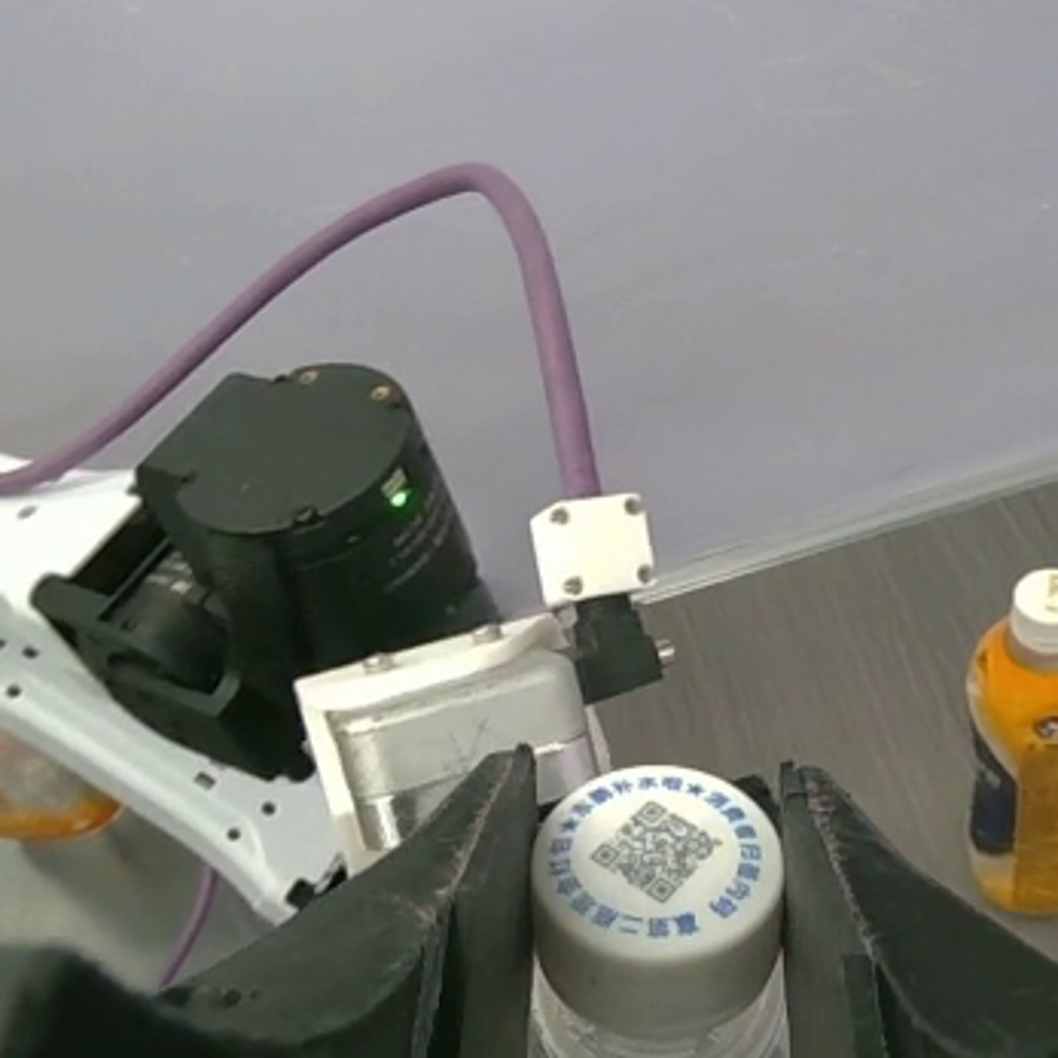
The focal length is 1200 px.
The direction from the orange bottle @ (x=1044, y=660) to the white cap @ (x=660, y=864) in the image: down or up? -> down
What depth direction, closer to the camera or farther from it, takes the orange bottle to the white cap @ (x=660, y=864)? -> closer
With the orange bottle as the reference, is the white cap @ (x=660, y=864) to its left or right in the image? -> left
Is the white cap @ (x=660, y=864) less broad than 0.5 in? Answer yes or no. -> no
